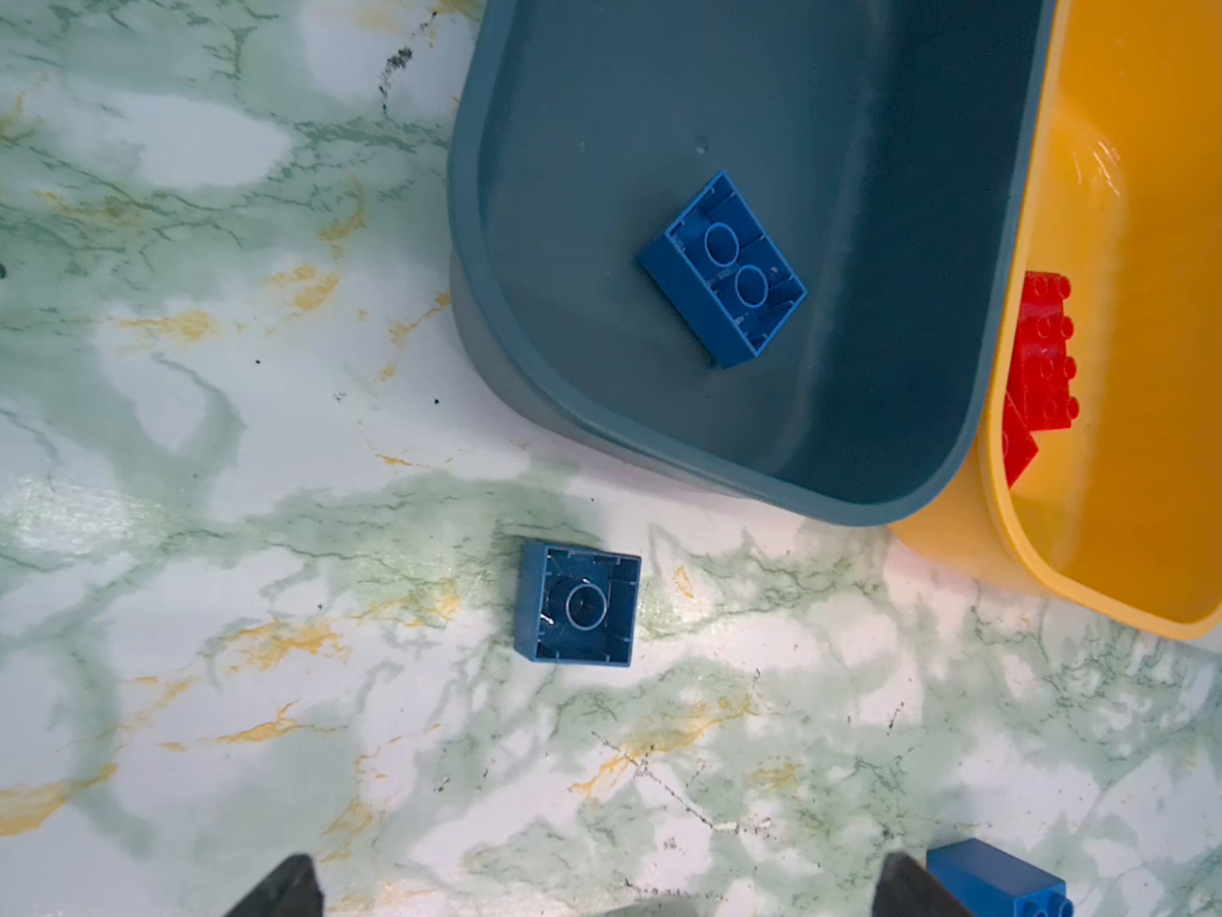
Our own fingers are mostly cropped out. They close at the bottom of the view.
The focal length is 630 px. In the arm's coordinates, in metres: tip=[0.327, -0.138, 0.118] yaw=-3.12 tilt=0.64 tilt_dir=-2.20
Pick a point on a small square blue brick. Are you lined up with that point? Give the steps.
Small square blue brick: pixel (579, 605)
Where the gripper would land if it went straight down: (438, 717)
Offset right in the image ≈ 0.040 m
Offset up in the image ≈ 0.031 m
Image right, in the arm's axes = (cos(yaw), sin(yaw)) = (cos(-3.12), sin(-3.12)) = (-1.000, -0.022)
Image up, in the arm's axes = (-sin(yaw), cos(yaw)) = (0.022, -1.000)
Move = offset right × image right + offset up × image up = 0.040 × (-1.000, -0.022) + 0.031 × (0.022, -1.000) = (-0.039, -0.032) m
New position = tip + move = (0.327, -0.138) + (-0.039, -0.032) = (0.288, -0.170) m
Distance to move = √((-0.039)² + (-0.032)²) = 0.050 m
Lined up (within 0.02 m)? 0.050 ≥ 0.02, so no
